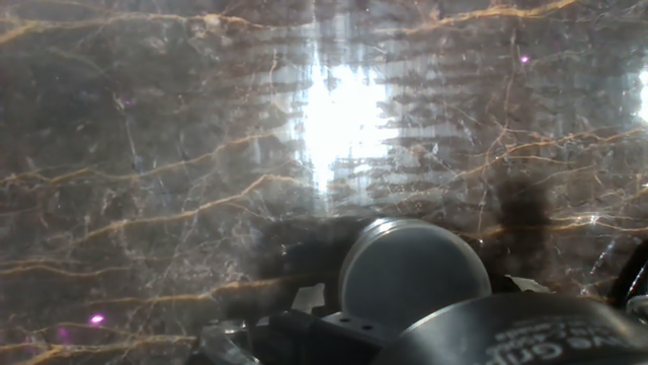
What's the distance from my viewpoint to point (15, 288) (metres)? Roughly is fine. 0.21 metres
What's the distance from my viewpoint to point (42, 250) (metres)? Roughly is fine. 0.21 metres
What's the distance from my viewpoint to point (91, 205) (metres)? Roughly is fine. 0.21 metres
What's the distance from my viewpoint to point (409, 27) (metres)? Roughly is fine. 0.21 metres
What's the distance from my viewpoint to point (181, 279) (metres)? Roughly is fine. 0.21 metres
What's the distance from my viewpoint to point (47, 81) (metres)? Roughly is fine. 0.21 metres
